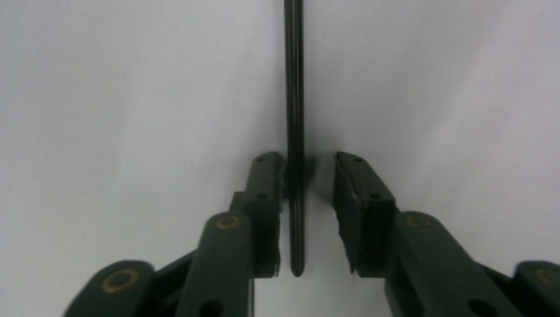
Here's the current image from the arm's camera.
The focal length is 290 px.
range the thin black wand at (295,132) to the spot at pixel (458,122): 2.3 inches
the thin black wand at (295,132) observed depth: 3.9 inches
distance camera to the spot at pixel (194,105): 3.9 inches
the spot at pixel (458,122) z distance from camera: 4.0 inches
the spot at pixel (31,135) range from camera: 4.0 inches
estimated depth of the spot at pixel (534,123): 4.0 inches
